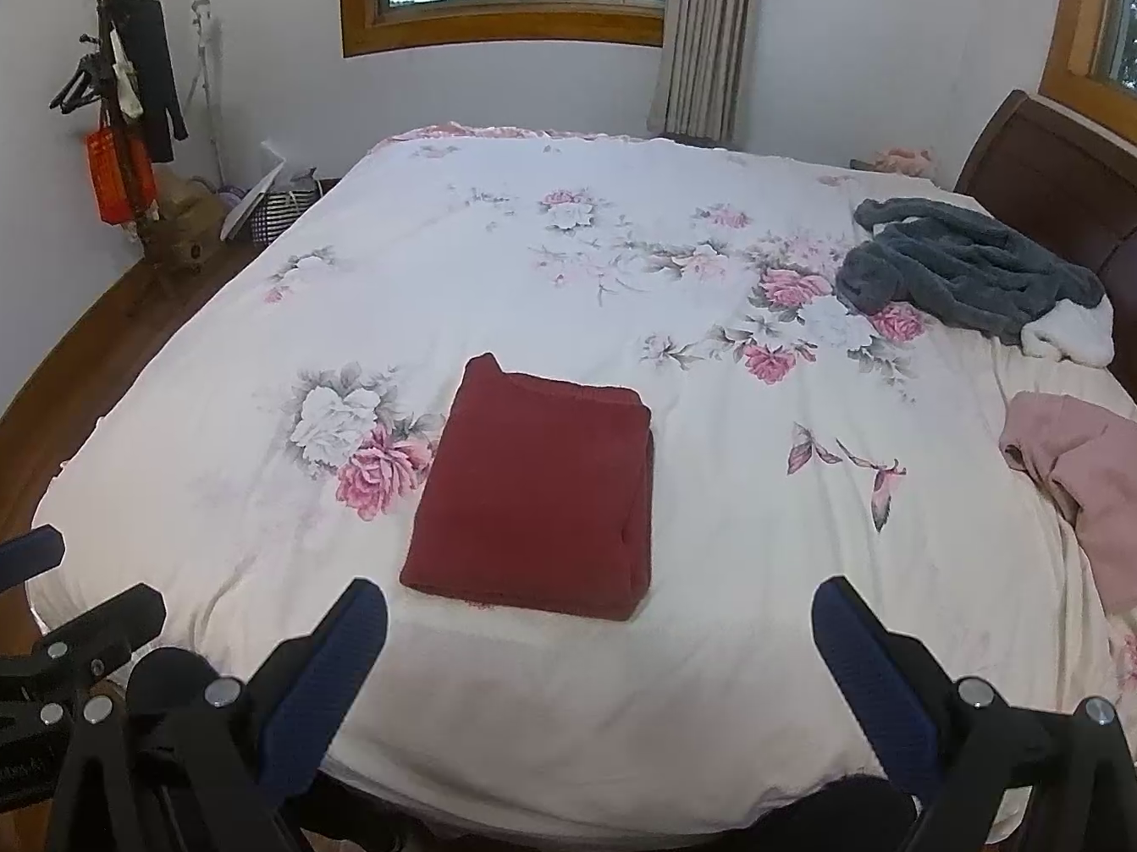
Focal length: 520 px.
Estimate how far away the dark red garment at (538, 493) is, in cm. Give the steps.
Physical span ≈ 24.4 cm
Edge pixels: (431, 467), (651, 521)
Span in the image = √((651 − 431)² + (521 − 467)²) = 227 px
Distance = focal length × physical span / span in the image = 520 × 24.4 / 227 = 55.9 cm
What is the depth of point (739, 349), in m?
0.780
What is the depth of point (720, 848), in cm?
39.9
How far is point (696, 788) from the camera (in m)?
0.382
